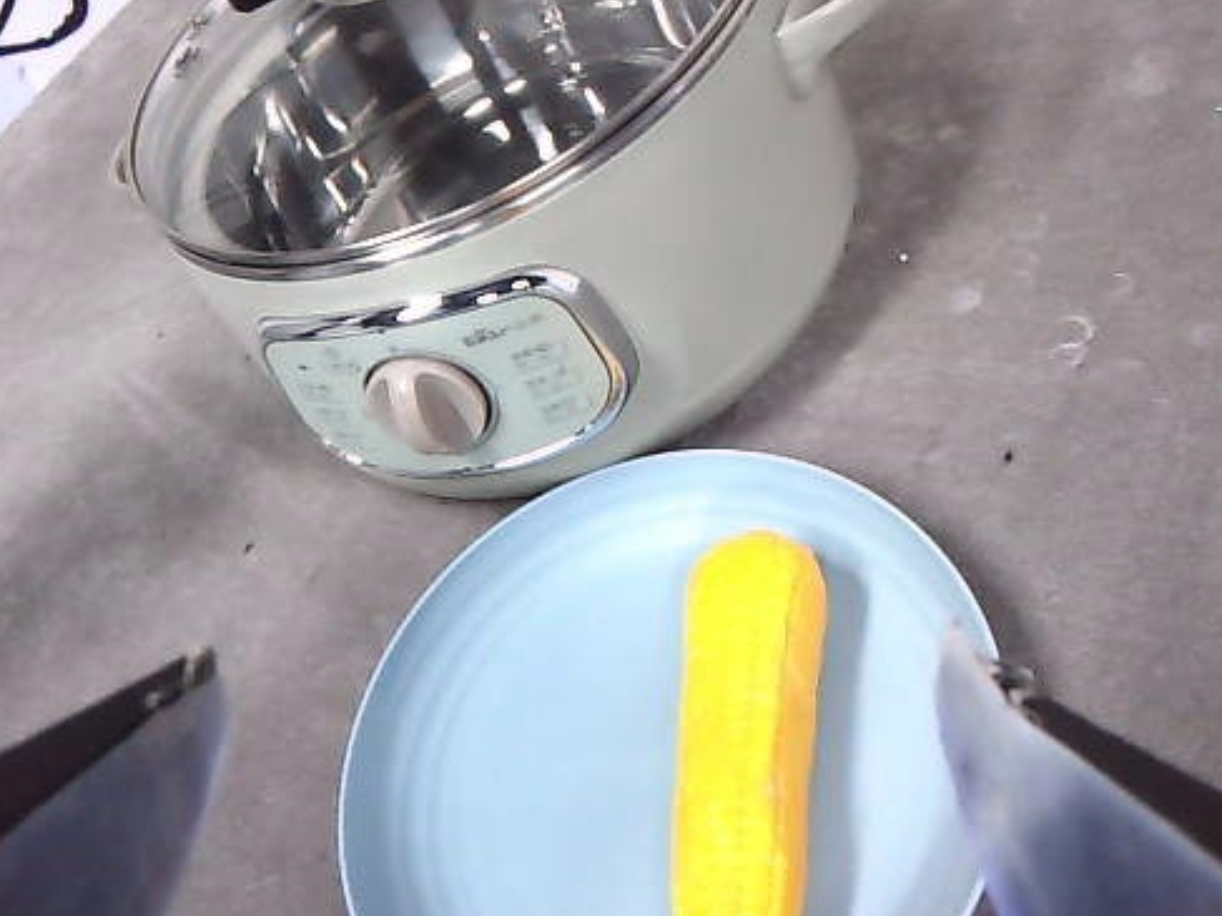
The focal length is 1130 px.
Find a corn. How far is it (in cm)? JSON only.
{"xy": [759, 608], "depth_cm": 32.0}
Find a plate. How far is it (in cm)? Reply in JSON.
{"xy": [513, 741], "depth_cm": 36.5}
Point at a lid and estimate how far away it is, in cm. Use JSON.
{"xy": [324, 131], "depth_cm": 47.3}
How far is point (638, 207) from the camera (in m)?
0.330
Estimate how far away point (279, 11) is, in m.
0.459
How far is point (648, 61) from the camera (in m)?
0.473
